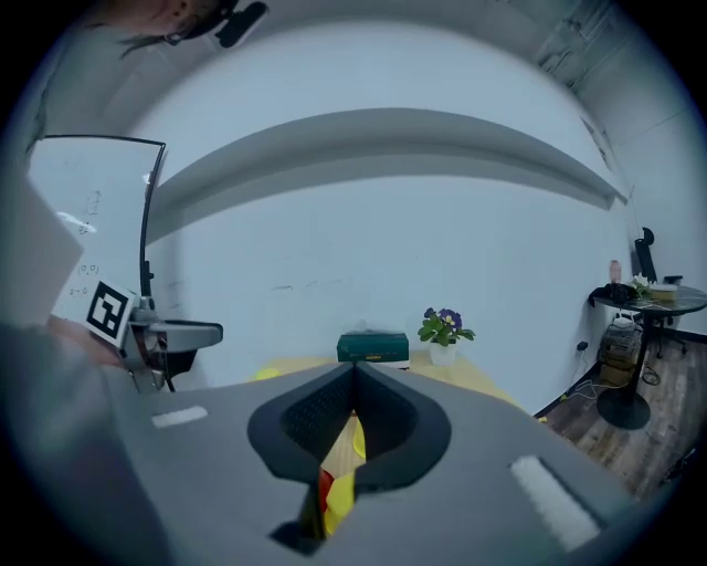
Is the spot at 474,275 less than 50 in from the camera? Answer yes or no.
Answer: Yes
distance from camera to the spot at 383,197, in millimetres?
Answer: Maybe 526 mm.
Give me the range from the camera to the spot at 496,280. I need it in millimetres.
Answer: Roughly 515 mm.
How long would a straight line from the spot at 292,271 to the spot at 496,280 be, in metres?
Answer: 0.739 m or so.
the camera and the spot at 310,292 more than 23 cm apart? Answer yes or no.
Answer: Yes
